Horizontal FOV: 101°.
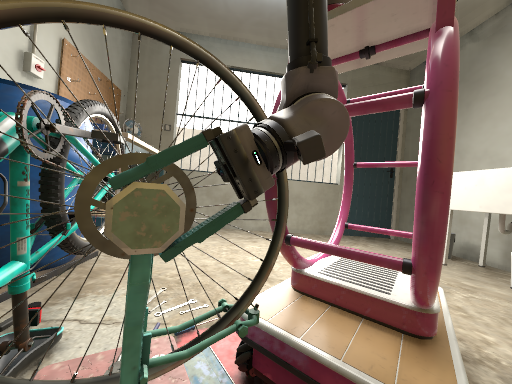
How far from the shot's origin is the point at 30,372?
55.8 centimetres

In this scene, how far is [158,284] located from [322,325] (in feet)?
2.95

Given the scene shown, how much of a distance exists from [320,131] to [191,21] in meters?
3.28

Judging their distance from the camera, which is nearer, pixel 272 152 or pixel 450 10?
pixel 272 152

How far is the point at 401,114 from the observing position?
10.674 feet

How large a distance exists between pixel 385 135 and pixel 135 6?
3716mm

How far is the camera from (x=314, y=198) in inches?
121.44

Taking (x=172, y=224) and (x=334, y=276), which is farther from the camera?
(x=334, y=276)

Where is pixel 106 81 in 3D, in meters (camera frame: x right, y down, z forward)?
(-1.602, -1.184, 2.280)

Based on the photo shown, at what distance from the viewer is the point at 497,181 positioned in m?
1.61

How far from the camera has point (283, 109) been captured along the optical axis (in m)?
0.28

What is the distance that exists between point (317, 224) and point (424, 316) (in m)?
2.62

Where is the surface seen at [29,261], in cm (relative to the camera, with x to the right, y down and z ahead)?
(-58.2, 17.9, 54.6)

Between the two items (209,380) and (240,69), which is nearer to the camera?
(209,380)

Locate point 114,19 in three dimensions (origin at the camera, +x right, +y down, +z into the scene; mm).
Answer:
(-213, -260, 320)

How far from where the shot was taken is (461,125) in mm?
2464

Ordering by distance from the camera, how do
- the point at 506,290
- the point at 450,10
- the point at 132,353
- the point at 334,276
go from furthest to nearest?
the point at 506,290 → the point at 334,276 → the point at 450,10 → the point at 132,353

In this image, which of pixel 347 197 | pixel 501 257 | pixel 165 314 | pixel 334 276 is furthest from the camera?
pixel 501 257

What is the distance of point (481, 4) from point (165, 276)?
376.7 cm

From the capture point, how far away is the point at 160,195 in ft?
0.69

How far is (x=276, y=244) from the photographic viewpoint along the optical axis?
1.573 ft

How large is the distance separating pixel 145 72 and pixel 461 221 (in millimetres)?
4229

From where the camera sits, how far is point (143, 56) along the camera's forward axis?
279.7 cm
